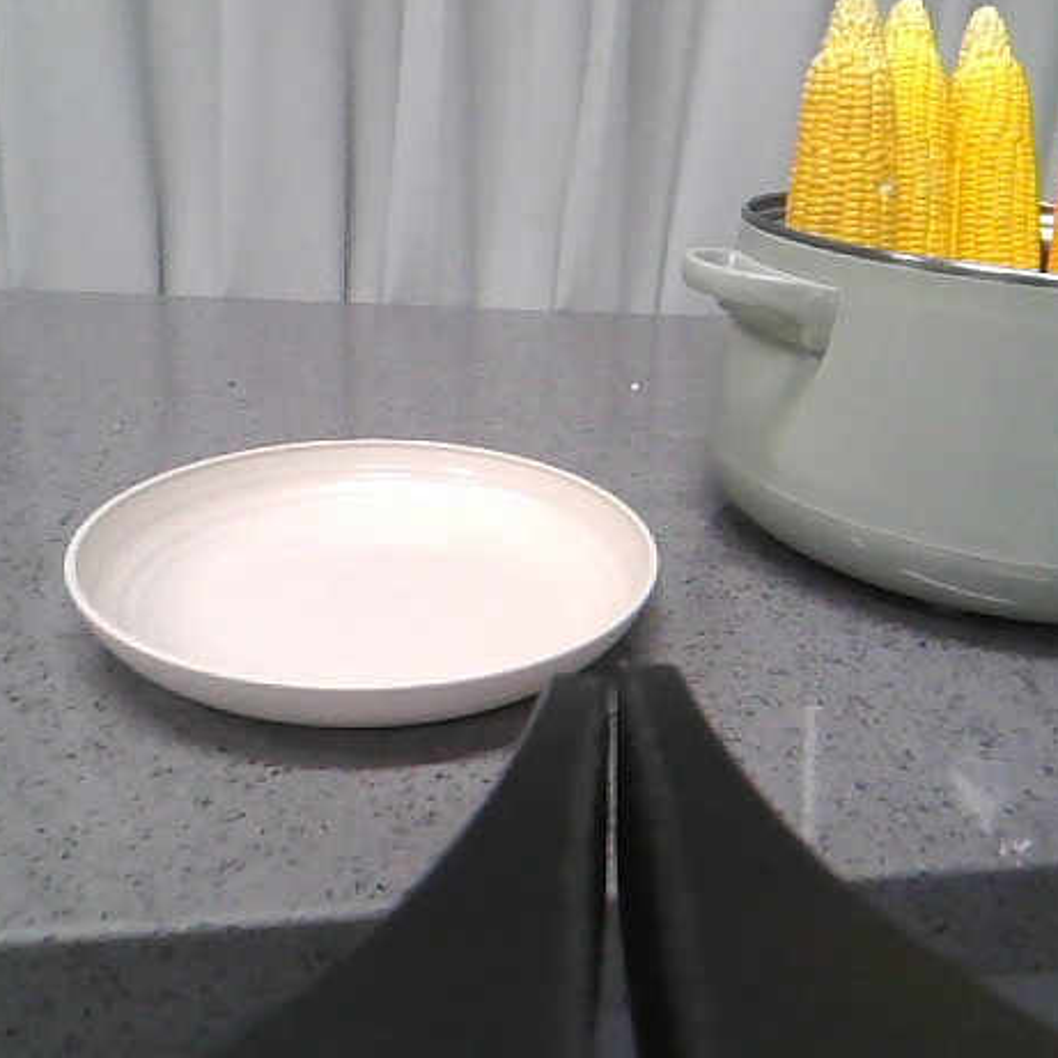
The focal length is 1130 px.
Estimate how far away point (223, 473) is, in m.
0.453
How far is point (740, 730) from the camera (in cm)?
35.2
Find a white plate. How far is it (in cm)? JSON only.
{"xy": [359, 581], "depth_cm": 41.0}
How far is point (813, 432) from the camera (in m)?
0.423
